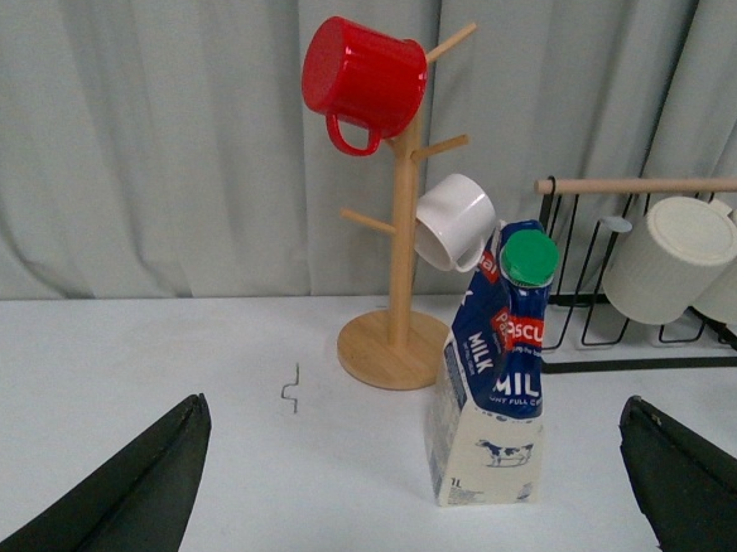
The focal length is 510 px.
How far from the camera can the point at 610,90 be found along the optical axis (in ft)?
1.563

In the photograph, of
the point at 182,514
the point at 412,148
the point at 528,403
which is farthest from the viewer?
the point at 412,148

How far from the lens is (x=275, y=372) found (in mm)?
497

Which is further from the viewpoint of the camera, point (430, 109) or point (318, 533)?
point (430, 109)

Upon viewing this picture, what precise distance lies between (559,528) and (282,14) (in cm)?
46.4

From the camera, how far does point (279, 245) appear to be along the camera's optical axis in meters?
0.563

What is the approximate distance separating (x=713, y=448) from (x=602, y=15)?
0.478 meters

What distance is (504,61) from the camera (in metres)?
0.460

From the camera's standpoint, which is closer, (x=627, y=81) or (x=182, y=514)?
(x=182, y=514)

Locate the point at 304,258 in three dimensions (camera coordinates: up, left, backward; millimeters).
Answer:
(19, 73, -577)

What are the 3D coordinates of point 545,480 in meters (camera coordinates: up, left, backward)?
(-0.159, -0.137, -0.385)

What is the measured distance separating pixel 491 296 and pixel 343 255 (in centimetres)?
26.5

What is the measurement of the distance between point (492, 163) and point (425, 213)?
0.371 feet

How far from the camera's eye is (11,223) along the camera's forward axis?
1.780 ft

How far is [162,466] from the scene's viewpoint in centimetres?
7.8

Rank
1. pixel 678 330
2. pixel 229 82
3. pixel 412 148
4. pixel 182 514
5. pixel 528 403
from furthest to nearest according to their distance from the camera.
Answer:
pixel 678 330, pixel 229 82, pixel 412 148, pixel 528 403, pixel 182 514

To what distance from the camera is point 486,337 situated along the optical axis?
0.335m

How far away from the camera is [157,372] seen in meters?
0.494

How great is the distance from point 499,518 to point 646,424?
306 mm

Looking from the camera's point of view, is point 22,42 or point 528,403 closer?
point 528,403

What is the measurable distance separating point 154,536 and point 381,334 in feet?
1.486

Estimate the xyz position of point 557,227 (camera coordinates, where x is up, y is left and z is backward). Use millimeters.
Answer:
(52, -202, -545)

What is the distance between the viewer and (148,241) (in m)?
0.559
